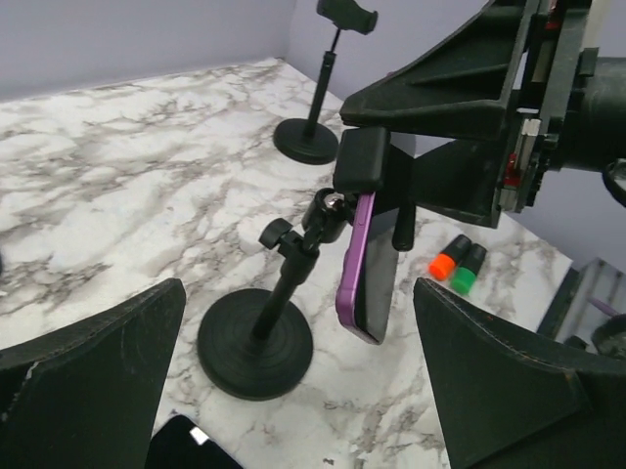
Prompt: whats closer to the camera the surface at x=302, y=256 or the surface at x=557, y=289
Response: the surface at x=302, y=256

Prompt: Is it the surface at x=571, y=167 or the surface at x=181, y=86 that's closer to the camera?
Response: the surface at x=571, y=167

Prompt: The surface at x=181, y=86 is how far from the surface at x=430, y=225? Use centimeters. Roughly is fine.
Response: approximately 49 cm

